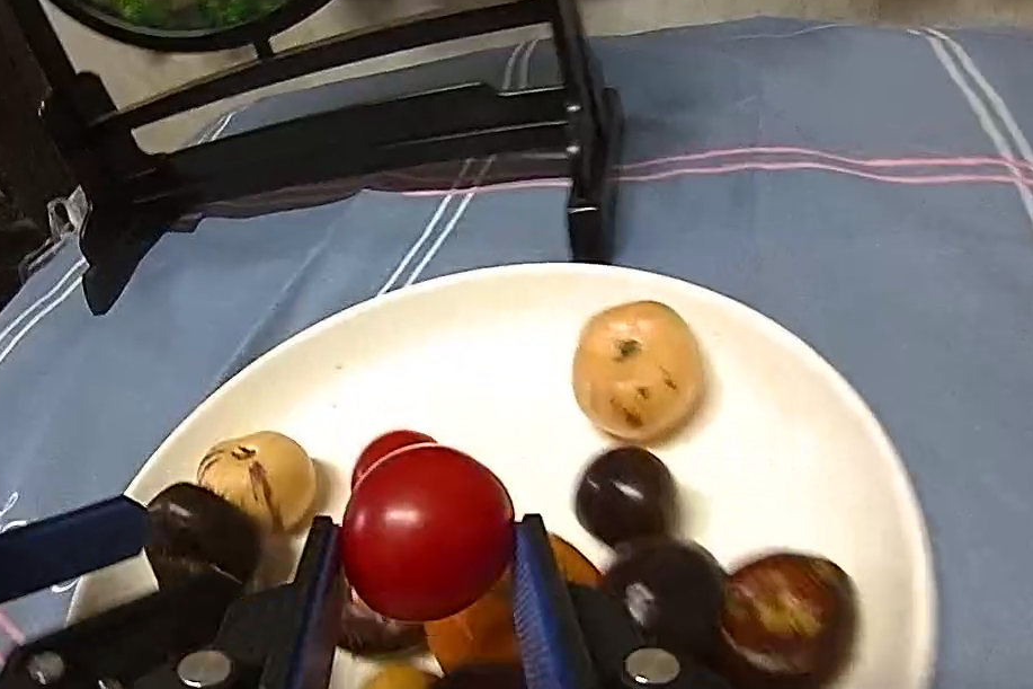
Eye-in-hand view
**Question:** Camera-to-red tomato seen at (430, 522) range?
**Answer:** ~11.0 cm

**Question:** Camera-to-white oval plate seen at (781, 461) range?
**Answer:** ~18.5 cm

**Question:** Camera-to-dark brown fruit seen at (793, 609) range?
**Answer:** ~13.7 cm

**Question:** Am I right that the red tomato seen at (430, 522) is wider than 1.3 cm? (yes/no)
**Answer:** yes

